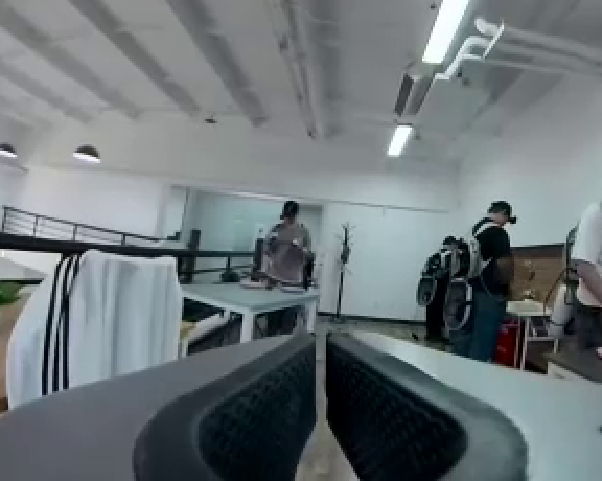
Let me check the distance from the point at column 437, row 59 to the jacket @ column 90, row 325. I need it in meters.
The point at column 437, row 59 and the jacket @ column 90, row 325 sit about 2.85m from each other.
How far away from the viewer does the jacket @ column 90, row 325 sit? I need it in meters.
From where the picture was taken, the jacket @ column 90, row 325 is about 0.58m away.
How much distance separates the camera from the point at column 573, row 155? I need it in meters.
From the look of it, the point at column 573, row 155 is 2.47m from the camera.
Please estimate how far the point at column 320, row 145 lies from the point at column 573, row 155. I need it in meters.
The distance separating the point at column 320, row 145 and the point at column 573, row 155 is roughly 4.31m.
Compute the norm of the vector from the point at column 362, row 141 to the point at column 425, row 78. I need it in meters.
The point at column 362, row 141 and the point at column 425, row 78 are 3.33m apart.
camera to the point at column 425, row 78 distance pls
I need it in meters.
From the lens, the point at column 425, row 78 is about 2.50m away.
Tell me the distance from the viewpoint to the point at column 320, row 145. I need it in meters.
From where the picture was taken, the point at column 320, row 145 is about 5.91m away.
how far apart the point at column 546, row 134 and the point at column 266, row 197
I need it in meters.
The direct distance between the point at column 546, row 134 and the point at column 266, row 197 works out to 4.66m.
